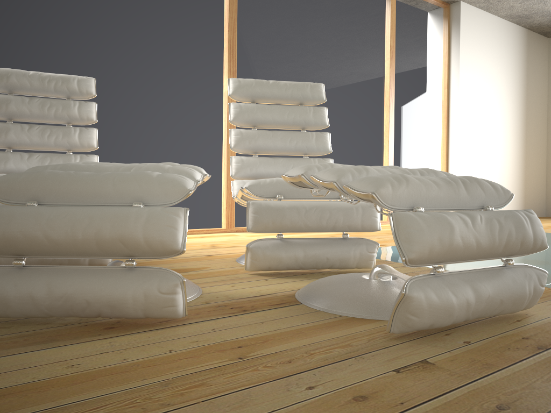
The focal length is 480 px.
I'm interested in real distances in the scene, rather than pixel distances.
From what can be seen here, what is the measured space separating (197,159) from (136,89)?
25.8 inches

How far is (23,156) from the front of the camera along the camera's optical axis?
237 centimetres

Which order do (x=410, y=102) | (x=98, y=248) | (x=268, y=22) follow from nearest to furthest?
(x=98, y=248) < (x=268, y=22) < (x=410, y=102)

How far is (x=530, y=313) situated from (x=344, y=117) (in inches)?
128

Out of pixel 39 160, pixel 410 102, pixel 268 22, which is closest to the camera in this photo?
pixel 39 160

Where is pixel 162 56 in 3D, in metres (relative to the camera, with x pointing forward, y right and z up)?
(3.38, -0.80, 0.96)

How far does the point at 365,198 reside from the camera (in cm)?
121

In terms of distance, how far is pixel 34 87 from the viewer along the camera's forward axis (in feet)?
8.32

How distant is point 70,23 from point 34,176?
209 cm

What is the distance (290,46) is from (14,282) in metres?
3.32

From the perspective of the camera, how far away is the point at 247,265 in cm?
193

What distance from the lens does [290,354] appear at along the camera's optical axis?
1.01 metres

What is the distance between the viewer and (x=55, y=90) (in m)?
2.58

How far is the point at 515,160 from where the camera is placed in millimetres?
6045

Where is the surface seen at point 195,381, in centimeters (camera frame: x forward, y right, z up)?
(87, -15, -34)

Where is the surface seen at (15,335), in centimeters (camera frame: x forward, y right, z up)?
(112, -61, -34)

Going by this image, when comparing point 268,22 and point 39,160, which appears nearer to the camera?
point 39,160

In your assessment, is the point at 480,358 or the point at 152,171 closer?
the point at 480,358

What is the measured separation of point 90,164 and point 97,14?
2.01 m

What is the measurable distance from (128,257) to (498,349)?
2.97 feet

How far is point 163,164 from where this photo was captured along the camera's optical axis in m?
1.51

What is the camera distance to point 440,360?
0.99m

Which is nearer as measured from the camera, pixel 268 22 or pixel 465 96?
pixel 268 22
